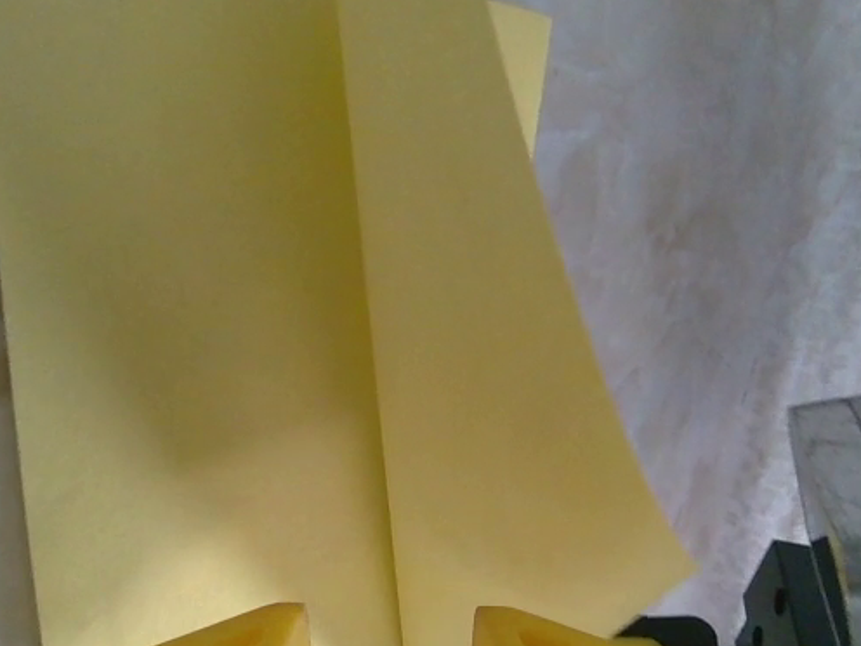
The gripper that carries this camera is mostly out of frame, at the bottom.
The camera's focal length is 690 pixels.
- How far apart are the fingertips and the paper seen at (x=176, y=200)?
- 0.066 meters
